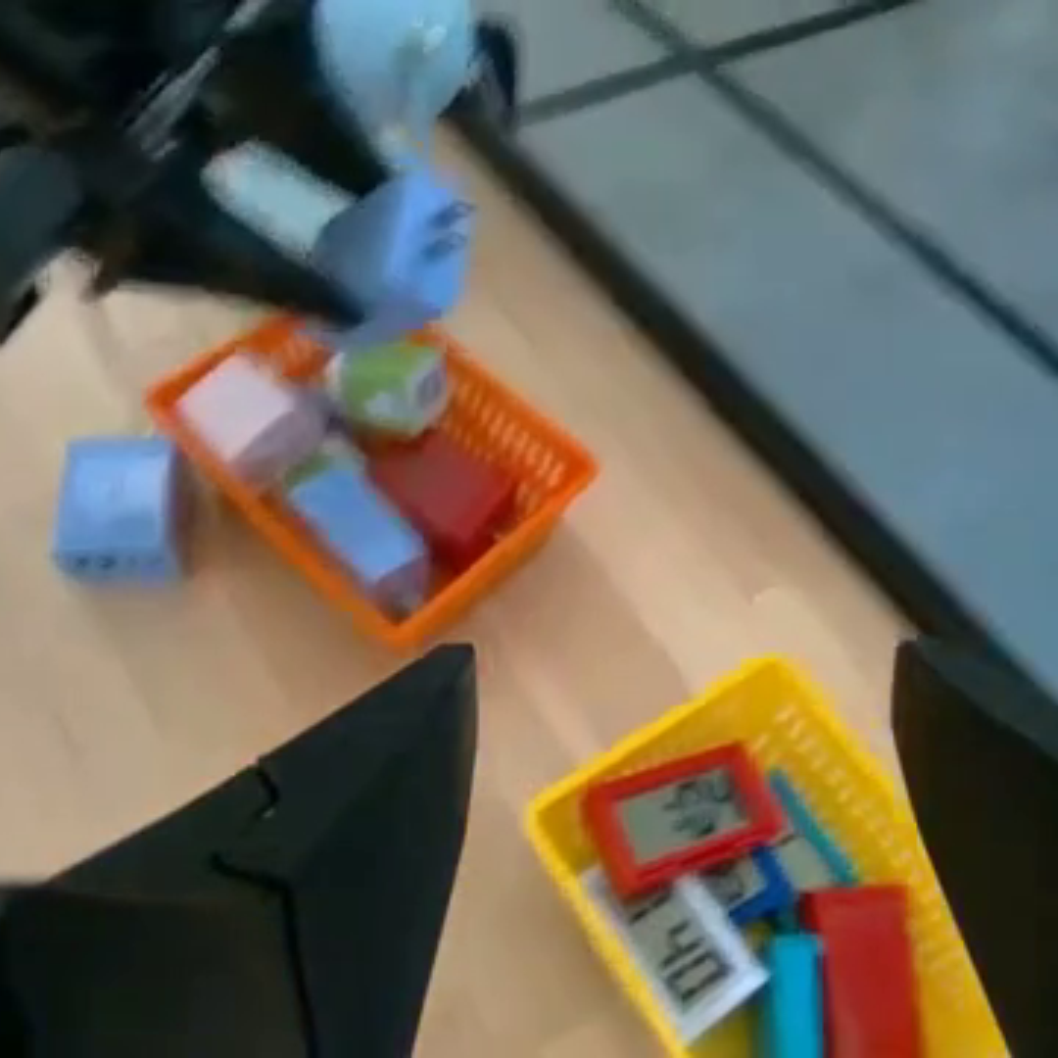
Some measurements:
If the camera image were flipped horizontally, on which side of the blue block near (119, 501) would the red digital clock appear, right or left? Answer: left
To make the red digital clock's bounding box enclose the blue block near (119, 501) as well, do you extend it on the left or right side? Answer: left
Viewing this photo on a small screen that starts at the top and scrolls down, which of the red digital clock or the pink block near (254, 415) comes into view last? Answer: the red digital clock
